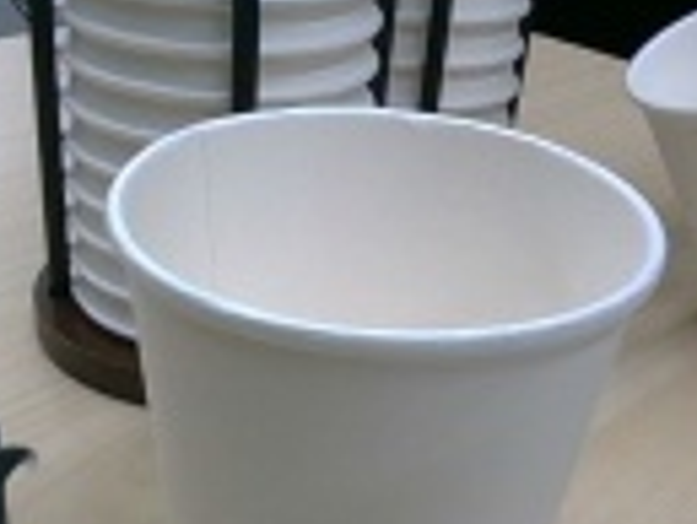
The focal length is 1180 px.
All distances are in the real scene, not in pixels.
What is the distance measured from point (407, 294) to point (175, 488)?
0.065 meters

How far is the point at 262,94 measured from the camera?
11.35 inches

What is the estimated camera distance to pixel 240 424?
166 millimetres

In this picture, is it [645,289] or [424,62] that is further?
[424,62]

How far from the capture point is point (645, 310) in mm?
389

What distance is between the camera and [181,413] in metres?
0.174

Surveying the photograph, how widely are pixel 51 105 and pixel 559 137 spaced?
270 mm

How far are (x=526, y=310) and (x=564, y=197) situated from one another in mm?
22

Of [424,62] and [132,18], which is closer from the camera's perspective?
[132,18]

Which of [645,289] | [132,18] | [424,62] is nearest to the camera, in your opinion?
[645,289]

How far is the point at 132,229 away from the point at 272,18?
11.1cm

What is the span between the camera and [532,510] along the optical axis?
0.601 feet

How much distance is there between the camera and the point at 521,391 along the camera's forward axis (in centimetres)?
16.2

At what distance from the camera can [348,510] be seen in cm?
17.1

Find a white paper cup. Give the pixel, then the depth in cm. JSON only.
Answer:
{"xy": [391, 429], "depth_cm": 16.1}

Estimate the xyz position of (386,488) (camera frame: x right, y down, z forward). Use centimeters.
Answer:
(0.6, 3.3, 16.8)

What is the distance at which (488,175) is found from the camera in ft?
0.723

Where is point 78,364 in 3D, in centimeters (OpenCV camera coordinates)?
(-7.4, 2.9, 32.2)
